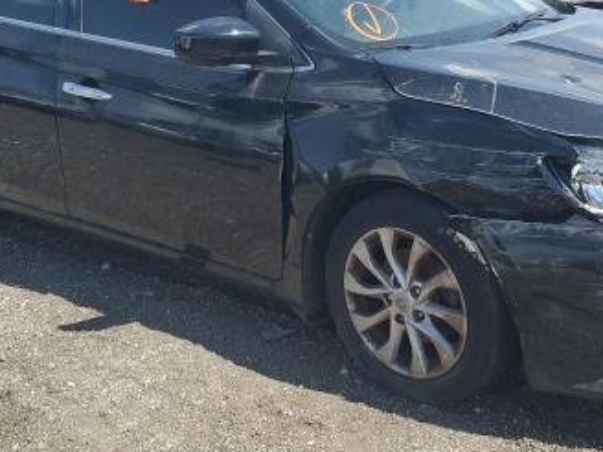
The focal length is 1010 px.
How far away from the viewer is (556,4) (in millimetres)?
4634

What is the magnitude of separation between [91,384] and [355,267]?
113 cm

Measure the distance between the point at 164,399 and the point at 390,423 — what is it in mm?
846

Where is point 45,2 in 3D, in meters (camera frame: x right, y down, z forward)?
(-1.18, -1.02, 4.60)

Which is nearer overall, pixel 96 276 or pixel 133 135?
pixel 133 135

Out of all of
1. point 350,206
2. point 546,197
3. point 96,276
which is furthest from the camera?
point 96,276

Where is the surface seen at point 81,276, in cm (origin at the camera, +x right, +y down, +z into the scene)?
(-106, 24, 492)

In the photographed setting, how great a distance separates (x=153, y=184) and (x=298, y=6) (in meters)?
0.97

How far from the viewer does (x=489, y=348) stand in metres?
3.26

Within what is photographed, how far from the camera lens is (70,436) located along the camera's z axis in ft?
11.6

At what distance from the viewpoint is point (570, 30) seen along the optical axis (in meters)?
4.05

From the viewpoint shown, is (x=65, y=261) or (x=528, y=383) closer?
(x=528, y=383)

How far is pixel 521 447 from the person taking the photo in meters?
3.25

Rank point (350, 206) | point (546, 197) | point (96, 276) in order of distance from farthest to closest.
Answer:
point (96, 276), point (350, 206), point (546, 197)

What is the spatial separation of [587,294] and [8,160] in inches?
116

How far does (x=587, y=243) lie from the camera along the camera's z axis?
297 cm

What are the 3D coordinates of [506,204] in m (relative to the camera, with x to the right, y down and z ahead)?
(0.63, -0.07, 3.10)

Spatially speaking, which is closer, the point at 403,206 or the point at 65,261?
the point at 403,206

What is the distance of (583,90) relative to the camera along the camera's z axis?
326 centimetres

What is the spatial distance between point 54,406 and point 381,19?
74.4 inches

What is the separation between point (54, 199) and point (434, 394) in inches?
82.9

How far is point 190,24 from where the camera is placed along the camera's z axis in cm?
381

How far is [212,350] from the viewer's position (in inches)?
161
